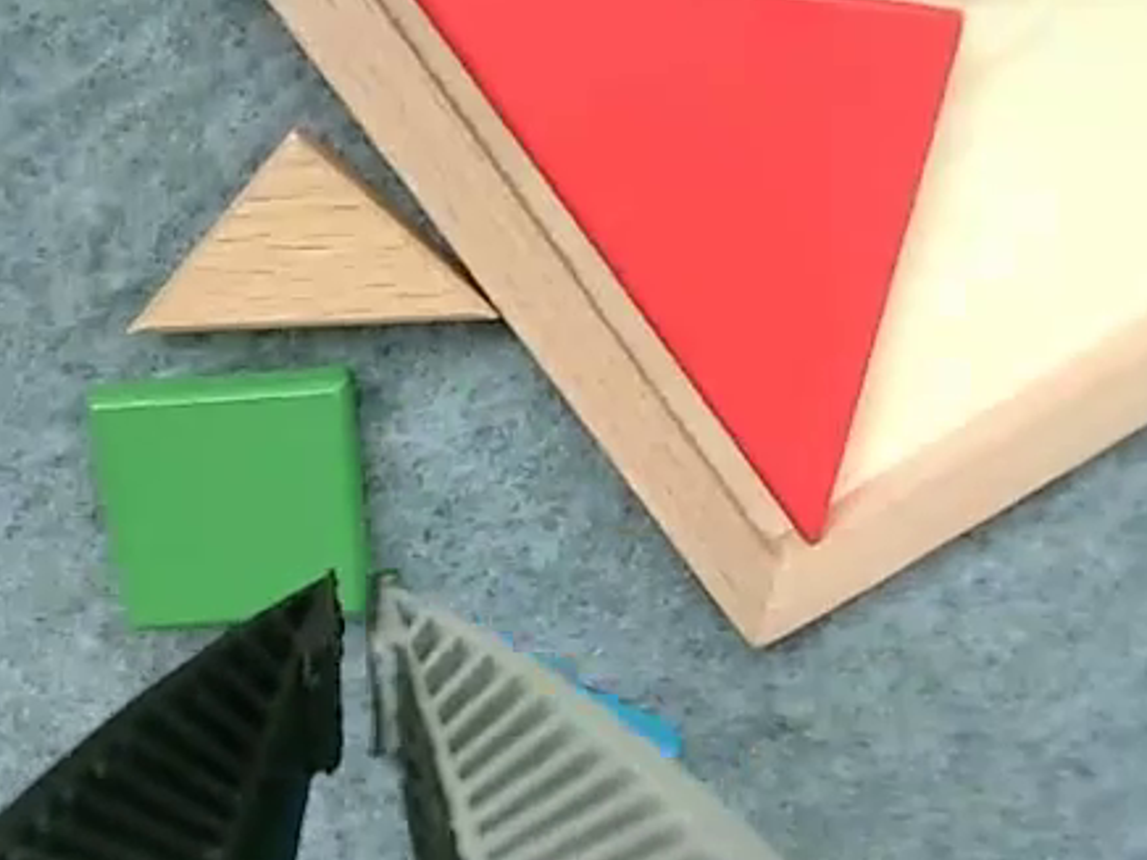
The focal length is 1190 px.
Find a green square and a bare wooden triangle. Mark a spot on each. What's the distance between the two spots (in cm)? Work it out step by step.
Green square: pixel (227, 495), depth ≈ 16.2 cm
Bare wooden triangle: pixel (311, 253), depth ≈ 14.9 cm
Gap in the image plane ≈ 3.3 cm
Depth gap = 16.2 − 14.9 = 1.3 cm
Distance = √(gap in the image plane² + depth gap²) = √(3.3² + 1.3²) = 3.5 cm
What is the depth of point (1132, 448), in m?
0.164
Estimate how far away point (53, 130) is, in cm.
15.5
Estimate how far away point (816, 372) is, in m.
0.153
